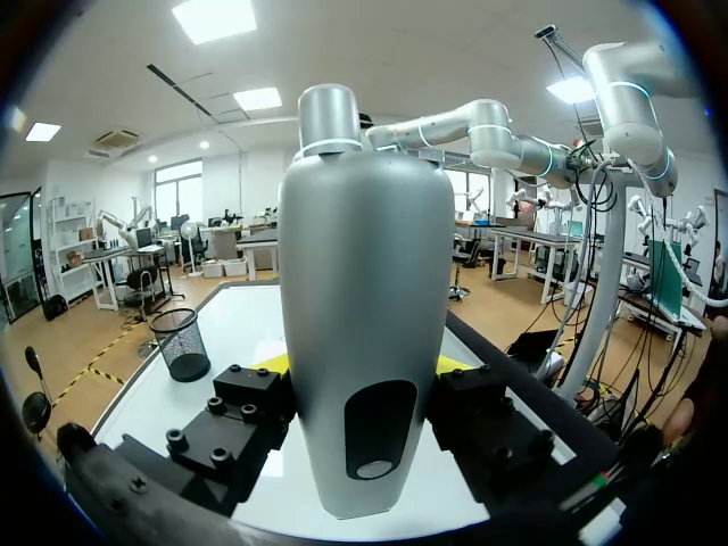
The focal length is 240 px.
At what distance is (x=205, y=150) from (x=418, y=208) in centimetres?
578.3

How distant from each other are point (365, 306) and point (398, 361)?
0.070 ft

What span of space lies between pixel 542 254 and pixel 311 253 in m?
4.07

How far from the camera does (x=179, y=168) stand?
4287 millimetres

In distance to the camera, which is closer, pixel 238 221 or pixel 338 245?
pixel 338 245

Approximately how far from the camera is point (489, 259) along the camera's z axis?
12.341 feet

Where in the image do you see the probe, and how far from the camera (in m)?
(365, 341), 0.066 m

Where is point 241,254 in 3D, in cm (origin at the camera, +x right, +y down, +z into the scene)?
(-220.7, -20.9, 396.2)

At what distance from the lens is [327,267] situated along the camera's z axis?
64mm

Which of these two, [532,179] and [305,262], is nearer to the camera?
[305,262]

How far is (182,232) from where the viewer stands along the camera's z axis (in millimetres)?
3387

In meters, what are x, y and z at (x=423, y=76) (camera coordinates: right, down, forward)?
(0.721, -2.275, 2.167)

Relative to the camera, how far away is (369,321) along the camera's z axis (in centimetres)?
6.5

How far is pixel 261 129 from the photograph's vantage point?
137.74 inches

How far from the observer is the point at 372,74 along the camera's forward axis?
2189 mm

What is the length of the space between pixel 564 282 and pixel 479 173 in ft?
12.33

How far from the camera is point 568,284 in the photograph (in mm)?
2162

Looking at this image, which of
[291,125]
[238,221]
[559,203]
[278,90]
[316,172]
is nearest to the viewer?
[316,172]
